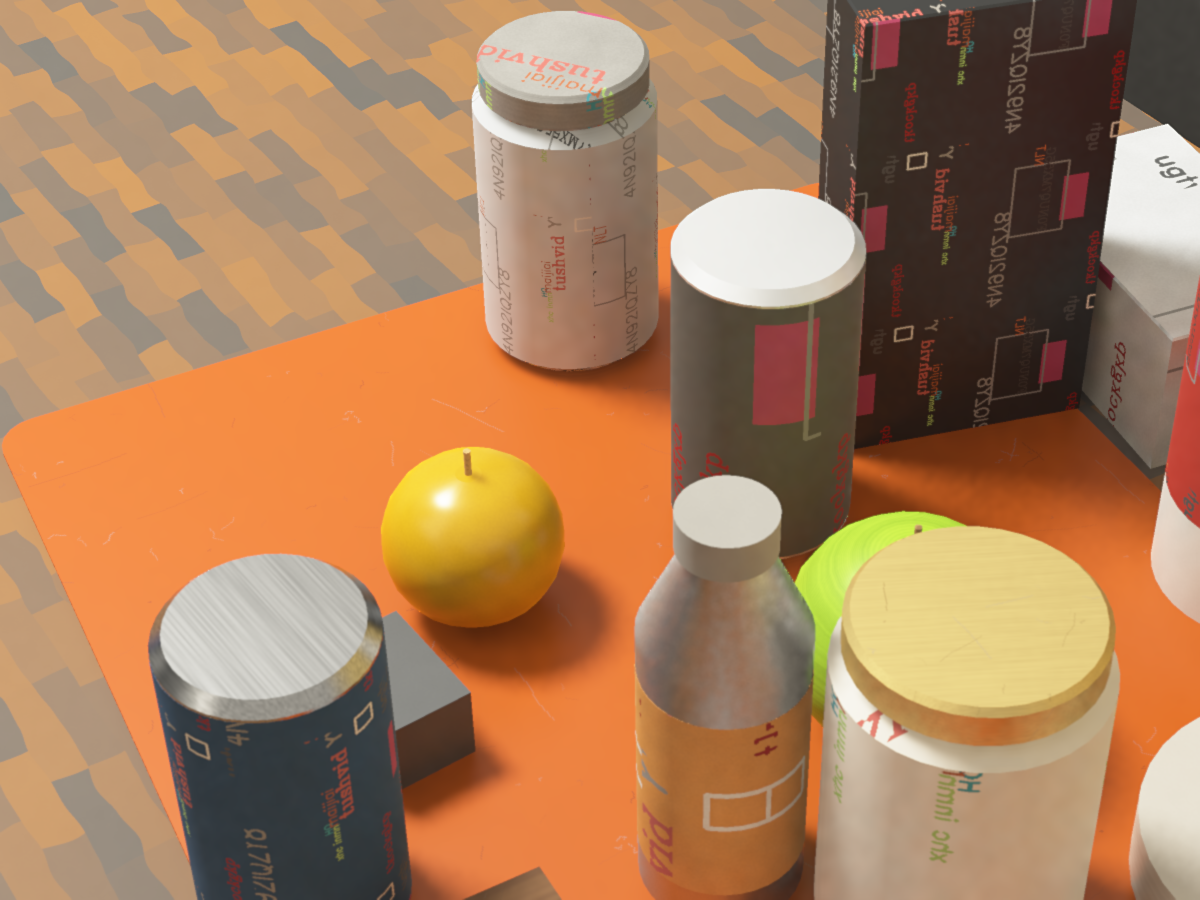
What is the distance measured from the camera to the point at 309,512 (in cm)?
89.0

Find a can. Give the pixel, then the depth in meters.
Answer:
(282,733), 0.654 meters

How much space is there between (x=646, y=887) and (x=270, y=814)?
13.7 centimetres

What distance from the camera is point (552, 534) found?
0.82 metres

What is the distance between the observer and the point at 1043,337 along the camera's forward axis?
0.90 meters

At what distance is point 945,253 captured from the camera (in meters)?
0.86

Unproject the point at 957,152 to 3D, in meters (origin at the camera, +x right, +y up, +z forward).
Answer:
(0.124, 0.103, 0.832)

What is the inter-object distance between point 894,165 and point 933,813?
263 millimetres

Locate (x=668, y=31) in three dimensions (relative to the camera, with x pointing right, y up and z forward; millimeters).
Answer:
(33, 201, 1150)

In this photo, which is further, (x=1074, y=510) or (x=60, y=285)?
(x=60, y=285)

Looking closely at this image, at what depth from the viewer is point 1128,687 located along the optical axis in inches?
32.05

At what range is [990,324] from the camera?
2.909ft

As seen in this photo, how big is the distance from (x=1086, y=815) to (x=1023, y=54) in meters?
0.27

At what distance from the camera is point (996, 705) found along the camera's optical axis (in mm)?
633

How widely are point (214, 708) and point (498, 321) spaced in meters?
0.32

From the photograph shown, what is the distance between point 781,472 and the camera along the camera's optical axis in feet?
2.73

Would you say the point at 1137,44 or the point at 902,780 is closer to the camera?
the point at 902,780

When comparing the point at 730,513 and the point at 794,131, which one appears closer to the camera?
the point at 730,513
